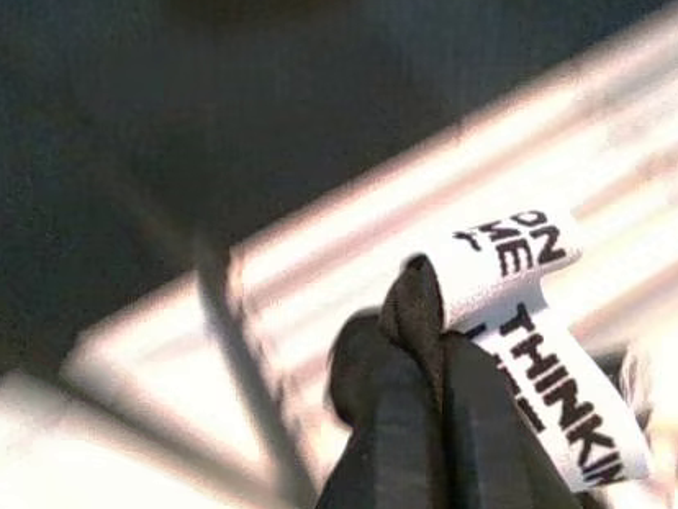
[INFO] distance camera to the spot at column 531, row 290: 11.7 centimetres
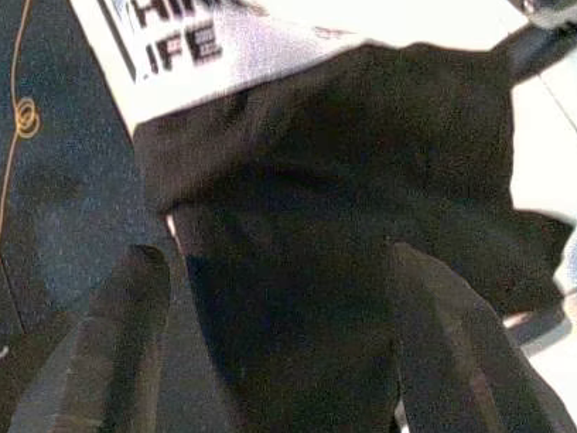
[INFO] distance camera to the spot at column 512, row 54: 78.6 centimetres
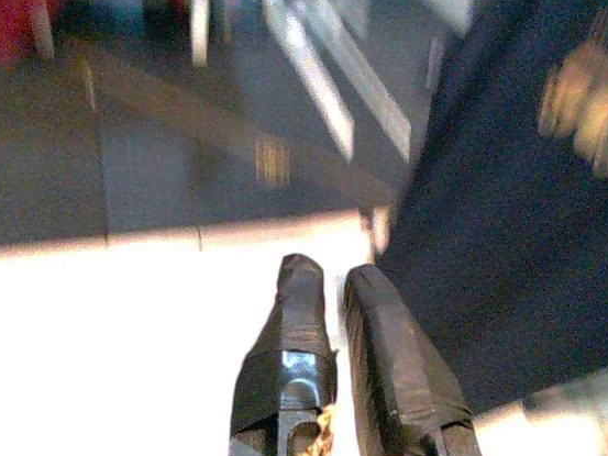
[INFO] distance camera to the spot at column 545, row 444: 87.9 centimetres
